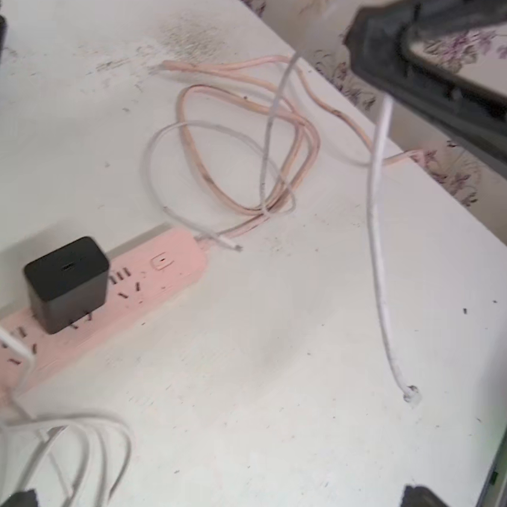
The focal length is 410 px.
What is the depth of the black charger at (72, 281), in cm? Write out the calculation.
True size ≈ 5.1 cm
Edge pixels: (30, 303), (109, 264)
Size in the image = √((109 - 30)² + (303 - 264)²) = 88 px
Distance from the camera = focal length × true size / size in the image = 410 × 5.1 / 88 = 23.8 cm
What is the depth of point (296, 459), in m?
0.322
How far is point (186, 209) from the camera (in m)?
0.401
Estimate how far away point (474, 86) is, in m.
0.115
